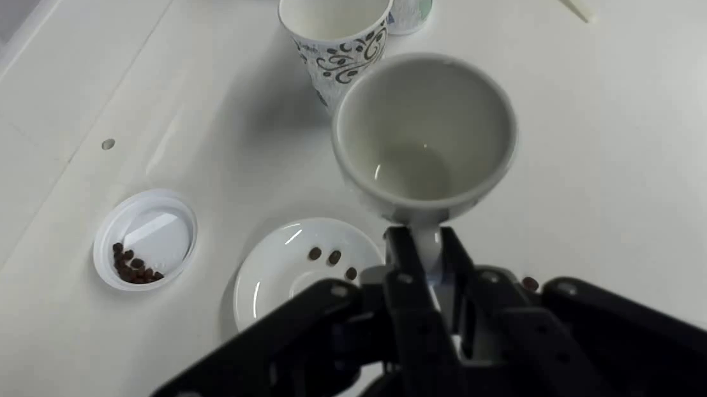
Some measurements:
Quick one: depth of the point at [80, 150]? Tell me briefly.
I'd say 0.470 metres.
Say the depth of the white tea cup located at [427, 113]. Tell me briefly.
Approximately 0.185 metres.
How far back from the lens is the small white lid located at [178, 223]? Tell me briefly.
Approximately 0.415 metres.
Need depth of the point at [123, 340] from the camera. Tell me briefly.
Roughly 0.371 metres.
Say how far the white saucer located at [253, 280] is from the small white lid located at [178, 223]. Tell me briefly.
roughly 0.099 metres
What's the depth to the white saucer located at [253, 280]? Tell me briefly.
About 0.368 metres from the camera.
